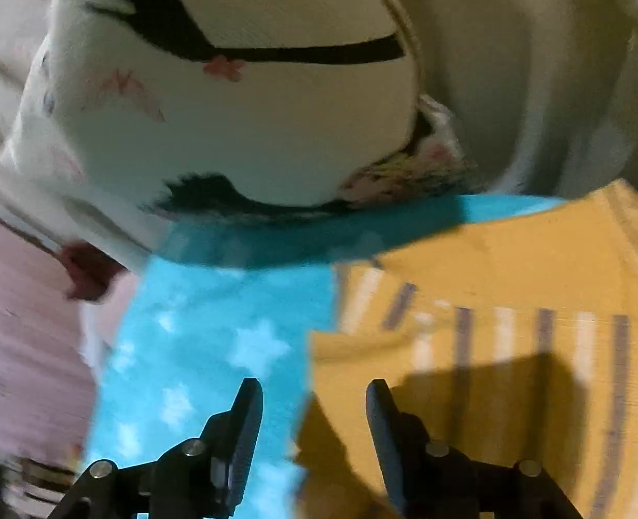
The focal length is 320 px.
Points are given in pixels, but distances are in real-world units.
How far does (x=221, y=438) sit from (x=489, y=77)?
0.237 m

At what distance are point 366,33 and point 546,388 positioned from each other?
0.569 feet

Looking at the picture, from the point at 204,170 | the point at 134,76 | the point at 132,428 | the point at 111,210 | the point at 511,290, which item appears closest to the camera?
the point at 134,76

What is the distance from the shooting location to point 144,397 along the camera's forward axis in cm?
29.3

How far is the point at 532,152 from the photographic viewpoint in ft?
0.662

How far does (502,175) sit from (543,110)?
0.276 feet

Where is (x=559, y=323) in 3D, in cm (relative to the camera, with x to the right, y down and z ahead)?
(12.1, 2.7, 12.5)

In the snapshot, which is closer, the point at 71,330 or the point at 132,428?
the point at 132,428

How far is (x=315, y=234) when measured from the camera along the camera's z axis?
266 mm

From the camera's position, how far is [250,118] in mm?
135

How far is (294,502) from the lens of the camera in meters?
0.157

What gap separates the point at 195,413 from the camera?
0.240 meters

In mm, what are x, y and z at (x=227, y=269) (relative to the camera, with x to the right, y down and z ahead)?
(-92, 9, 315)

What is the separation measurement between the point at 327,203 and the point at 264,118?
0.100m

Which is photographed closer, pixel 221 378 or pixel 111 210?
pixel 221 378

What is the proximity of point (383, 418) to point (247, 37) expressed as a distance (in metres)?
0.137

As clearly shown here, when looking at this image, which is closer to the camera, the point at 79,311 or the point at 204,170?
the point at 204,170

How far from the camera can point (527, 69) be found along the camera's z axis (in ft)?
0.462

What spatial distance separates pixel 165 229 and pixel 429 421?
0.452 m

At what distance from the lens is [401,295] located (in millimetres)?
173

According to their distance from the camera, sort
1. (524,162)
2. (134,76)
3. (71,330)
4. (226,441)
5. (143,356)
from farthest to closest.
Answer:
(71,330), (143,356), (524,162), (134,76), (226,441)

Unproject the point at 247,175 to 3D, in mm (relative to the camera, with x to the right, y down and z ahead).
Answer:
(-42, -50, 182)

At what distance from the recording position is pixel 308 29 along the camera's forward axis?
96 millimetres
